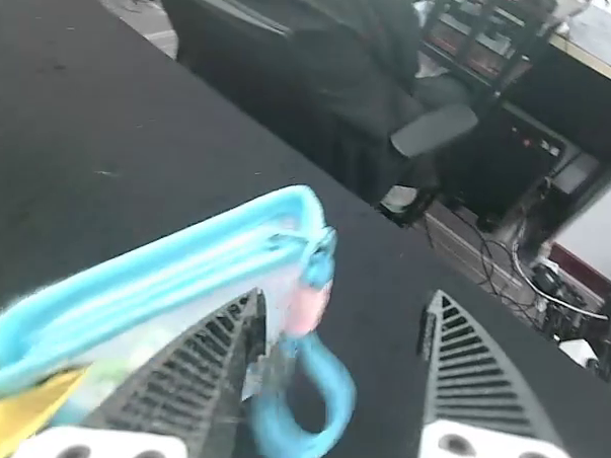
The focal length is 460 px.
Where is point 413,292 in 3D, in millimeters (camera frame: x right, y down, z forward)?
(105, 62, 447)

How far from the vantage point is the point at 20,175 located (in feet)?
1.356

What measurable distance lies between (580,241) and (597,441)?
139.2cm

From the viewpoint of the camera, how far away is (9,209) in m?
0.389

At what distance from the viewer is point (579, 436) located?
39.4cm

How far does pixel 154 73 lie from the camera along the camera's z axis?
1.820 feet

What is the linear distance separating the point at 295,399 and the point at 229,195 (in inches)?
8.27

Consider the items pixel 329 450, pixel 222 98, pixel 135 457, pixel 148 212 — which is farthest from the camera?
pixel 222 98

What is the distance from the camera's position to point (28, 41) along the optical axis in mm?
535

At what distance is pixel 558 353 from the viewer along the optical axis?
1.466 feet

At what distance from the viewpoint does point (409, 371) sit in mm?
392

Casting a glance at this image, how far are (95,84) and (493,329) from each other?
49.6 centimetres

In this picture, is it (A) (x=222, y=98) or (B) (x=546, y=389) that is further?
(A) (x=222, y=98)

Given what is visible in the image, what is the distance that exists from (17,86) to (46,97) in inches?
1.27

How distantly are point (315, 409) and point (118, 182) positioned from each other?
0.273 meters

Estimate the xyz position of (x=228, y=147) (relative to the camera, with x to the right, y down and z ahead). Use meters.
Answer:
(-0.085, -0.090, 0.507)

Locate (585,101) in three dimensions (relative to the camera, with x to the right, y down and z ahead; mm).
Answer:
(846, -385, 1390)

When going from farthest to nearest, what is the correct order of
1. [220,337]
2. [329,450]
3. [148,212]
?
[148,212], [329,450], [220,337]

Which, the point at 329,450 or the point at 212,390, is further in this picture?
the point at 329,450

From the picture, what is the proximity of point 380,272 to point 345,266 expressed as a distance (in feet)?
0.121

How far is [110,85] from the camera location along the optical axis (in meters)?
0.521

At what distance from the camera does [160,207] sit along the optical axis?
0.431 metres

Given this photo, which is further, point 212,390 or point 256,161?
point 256,161
